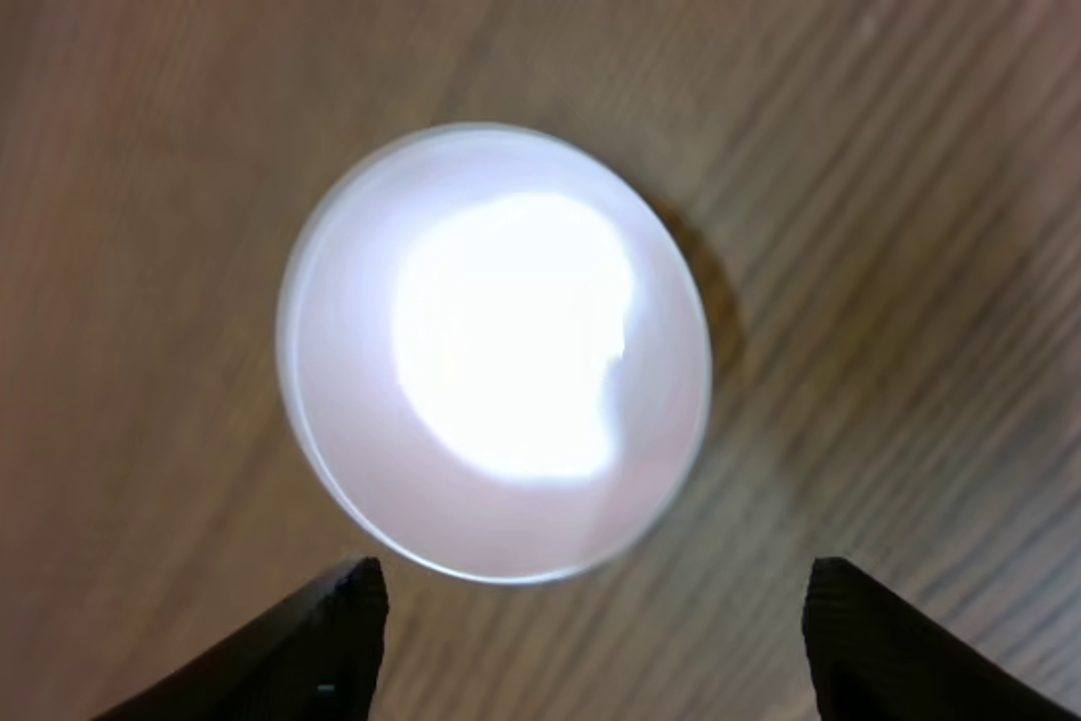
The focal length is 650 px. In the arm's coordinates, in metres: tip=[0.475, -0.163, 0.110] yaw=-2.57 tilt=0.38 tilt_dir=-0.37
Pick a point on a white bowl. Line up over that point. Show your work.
White bowl: at (495, 341)
Where the gripper would land: (670, 424)
Offset right in the picture ≈ -0.059 m
Offset up in the picture ≈ 0.025 m
Picture right, in the arm's axes = (cos(yaw), sin(yaw)) = (cos(-2.57), sin(-2.57)) = (-0.841, -0.541)
Picture up, in the arm's axes = (-sin(yaw), cos(yaw)) = (0.541, -0.841)
Move = offset right × picture right + offset up × picture up = -0.059 × (-0.841, -0.541) + 0.025 × (0.541, -0.841) = (0.063, 0.011) m
New position = tip + move = (0.475, -0.163) + (0.063, 0.011) = (0.538, -0.152) m
Distance to move = √(0.063² + 0.011²) = 0.064 m
Already lined up (within 0.02 m)? 0.064 ≥ 0.02, so no
